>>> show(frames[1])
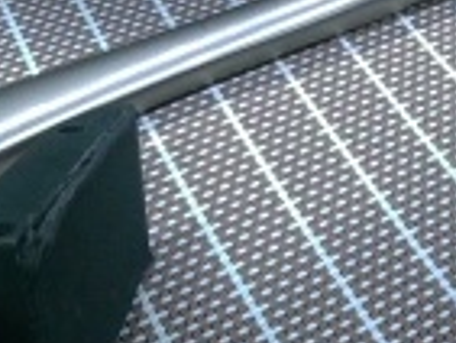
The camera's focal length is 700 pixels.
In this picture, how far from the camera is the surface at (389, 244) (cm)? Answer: 10
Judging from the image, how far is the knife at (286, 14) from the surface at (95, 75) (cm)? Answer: 3
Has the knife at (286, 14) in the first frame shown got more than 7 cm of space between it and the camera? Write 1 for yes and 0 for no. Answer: 1
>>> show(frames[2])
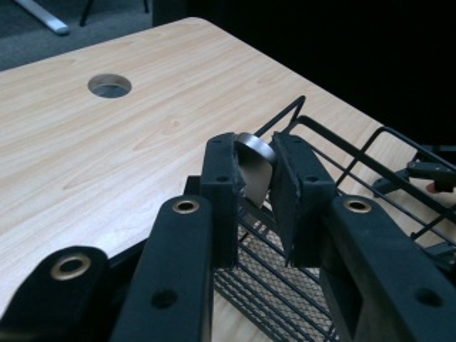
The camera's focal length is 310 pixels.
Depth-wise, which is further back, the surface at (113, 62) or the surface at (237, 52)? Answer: surface at (237, 52)
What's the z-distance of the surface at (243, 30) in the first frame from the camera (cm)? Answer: 12
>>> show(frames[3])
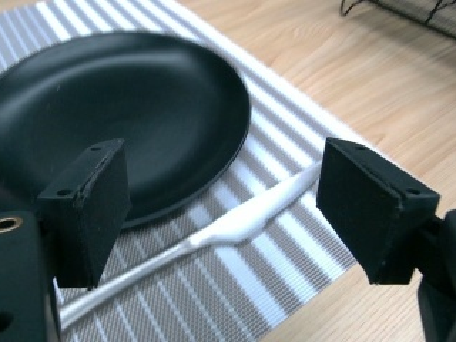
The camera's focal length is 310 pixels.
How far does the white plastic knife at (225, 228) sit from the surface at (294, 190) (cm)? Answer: 6
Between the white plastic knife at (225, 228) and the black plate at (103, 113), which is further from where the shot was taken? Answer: black plate
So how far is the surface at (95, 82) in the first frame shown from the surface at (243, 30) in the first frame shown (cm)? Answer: 3
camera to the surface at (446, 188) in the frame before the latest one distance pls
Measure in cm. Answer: 31
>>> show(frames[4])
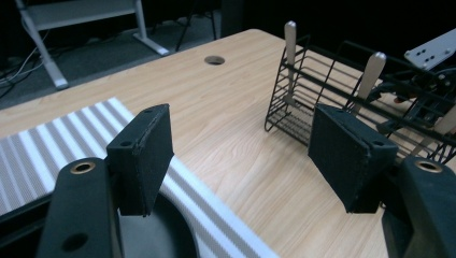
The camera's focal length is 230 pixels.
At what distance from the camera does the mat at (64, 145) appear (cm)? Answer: 34
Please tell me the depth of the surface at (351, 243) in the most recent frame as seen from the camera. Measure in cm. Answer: 26
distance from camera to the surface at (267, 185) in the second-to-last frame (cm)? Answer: 22
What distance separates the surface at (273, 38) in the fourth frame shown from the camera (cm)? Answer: 69
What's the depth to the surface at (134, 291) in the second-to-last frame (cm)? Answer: 17
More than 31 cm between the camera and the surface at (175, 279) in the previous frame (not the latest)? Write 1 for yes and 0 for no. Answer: 0
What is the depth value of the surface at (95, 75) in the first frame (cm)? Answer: 12
